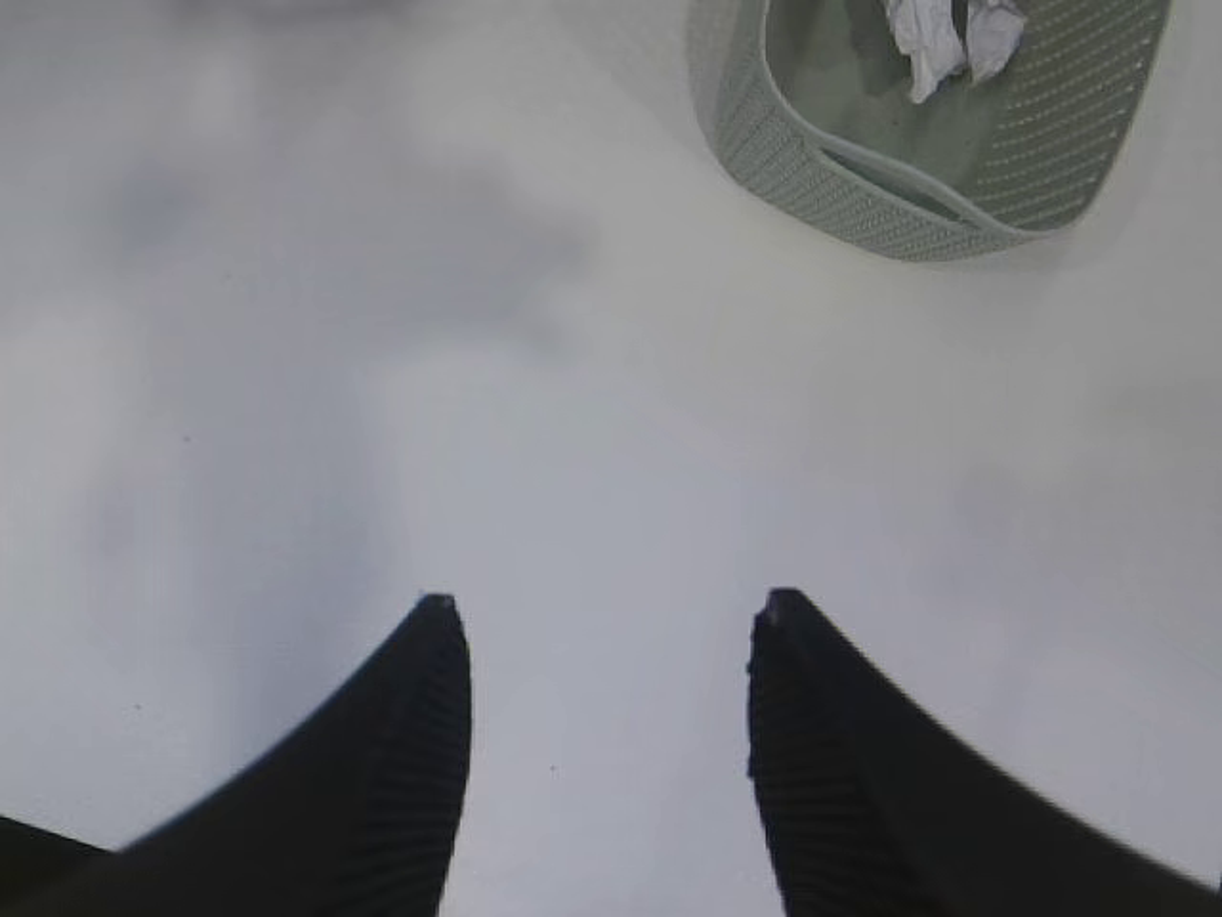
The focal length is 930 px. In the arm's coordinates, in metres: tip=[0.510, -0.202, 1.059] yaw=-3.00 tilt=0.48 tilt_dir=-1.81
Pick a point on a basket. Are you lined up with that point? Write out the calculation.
Basket: pixel (898, 182)
Where the gripper would land: (469, 493)
Error right in the image ≈ 0.155 m
Error up in the image ≈ 0.117 m
Image right, in the arm's axes = (cos(yaw), sin(yaw)) = (cos(-3.00), sin(-3.00)) = (-0.990, -0.141)
Image up, in the arm's axes = (-sin(yaw), cos(yaw)) = (0.141, -0.990)
Move = error right * image right + error up * image up = 0.155 * (-0.990, -0.141) + 0.117 * (0.141, -0.990) = (-0.137, -0.138) m
Target = tip + move = (0.510, -0.202) + (-0.137, -0.138) = (0.373, -0.340) m
Distance to move = sqrt((-0.137)^2 + (-0.138)^2) = 0.194 m
Lined up (within 0.02 m)? 0.194 >= 0.02, so no
